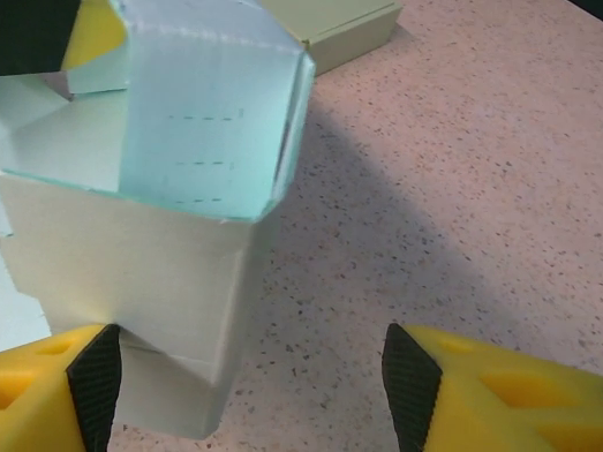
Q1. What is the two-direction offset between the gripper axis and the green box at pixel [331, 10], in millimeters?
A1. Right: 65 mm / up: 35 mm.

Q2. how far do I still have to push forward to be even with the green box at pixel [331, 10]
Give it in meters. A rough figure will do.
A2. 0.31 m.

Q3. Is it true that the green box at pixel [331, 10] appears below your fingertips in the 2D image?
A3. No.

